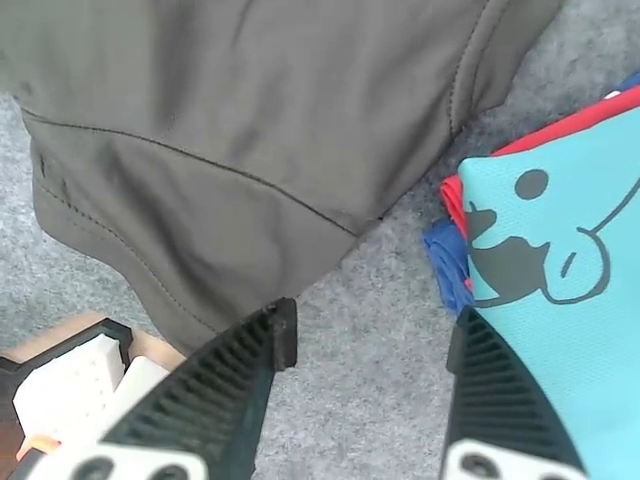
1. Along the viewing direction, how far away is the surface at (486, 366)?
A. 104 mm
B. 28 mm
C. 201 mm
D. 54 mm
A. 104 mm
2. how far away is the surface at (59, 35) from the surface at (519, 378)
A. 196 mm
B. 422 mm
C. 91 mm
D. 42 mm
A. 196 mm
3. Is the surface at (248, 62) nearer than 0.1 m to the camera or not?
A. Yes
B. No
B. No
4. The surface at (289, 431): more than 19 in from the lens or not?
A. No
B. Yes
A. No
